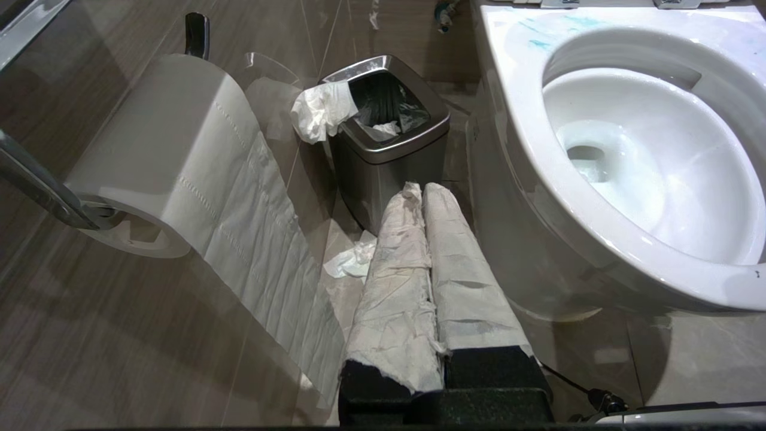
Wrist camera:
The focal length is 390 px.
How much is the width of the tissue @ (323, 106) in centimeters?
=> Around 10.6 cm.
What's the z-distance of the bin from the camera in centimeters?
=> Around 64.1 cm.
